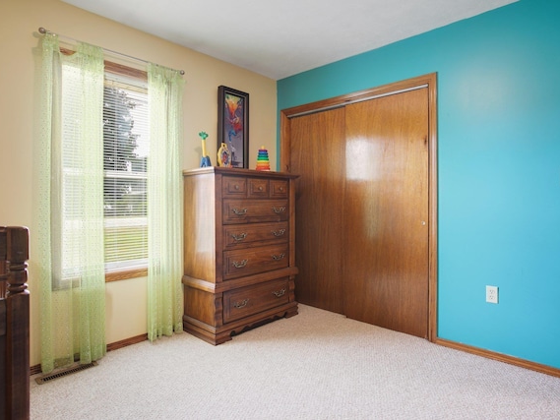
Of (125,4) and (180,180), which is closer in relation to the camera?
(125,4)

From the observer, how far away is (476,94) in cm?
245

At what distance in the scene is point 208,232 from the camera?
105 inches

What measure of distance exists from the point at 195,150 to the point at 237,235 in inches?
34.9

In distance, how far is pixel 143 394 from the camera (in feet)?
6.21

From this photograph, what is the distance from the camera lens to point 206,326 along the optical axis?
2.63 meters

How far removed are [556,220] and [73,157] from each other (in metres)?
3.19

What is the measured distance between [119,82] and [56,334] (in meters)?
1.84

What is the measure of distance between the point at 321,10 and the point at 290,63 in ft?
3.20

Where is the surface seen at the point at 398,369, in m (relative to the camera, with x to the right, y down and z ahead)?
(0.77, 1.04, 2.19)

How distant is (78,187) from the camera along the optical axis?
7.48ft

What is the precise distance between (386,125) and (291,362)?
2.07 m

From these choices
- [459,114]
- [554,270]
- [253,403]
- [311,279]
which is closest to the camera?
[253,403]

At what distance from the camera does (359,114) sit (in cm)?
311

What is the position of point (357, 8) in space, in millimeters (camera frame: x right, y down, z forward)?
(542, -1409, 2350)

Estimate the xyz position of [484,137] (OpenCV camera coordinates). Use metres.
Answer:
(1.47, -0.52, 2.42)

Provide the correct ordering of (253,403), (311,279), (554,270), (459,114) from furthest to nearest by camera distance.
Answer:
(311,279) > (459,114) > (554,270) > (253,403)

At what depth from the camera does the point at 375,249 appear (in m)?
2.99

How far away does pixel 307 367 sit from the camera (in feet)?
7.25

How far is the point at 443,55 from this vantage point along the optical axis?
8.52ft

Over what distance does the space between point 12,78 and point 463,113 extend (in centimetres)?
304

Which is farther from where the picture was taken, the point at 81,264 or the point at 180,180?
the point at 180,180

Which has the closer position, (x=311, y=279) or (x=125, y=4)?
(x=125, y=4)
